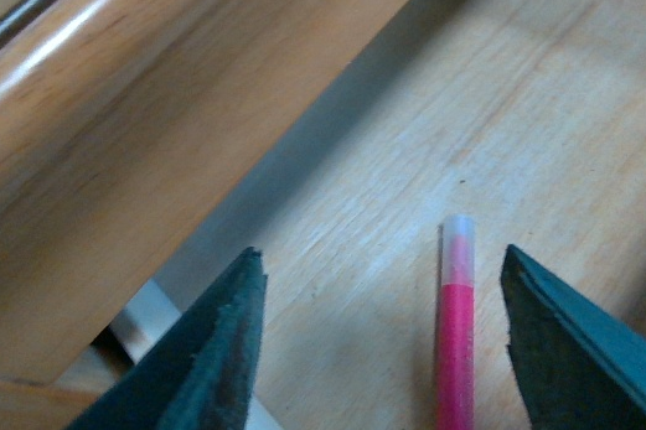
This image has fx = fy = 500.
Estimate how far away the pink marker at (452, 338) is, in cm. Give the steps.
Physical size ≈ 1.7 cm
Edges: (435, 338), (473, 338)
Apparent size = 473 − 435 = 38 px
Distance from the camera = focal length × physical size / apparent size = 500 × 1.7 / 38 = 22.4 cm
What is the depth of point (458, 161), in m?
0.289
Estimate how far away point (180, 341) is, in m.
0.073
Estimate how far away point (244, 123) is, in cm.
16.2
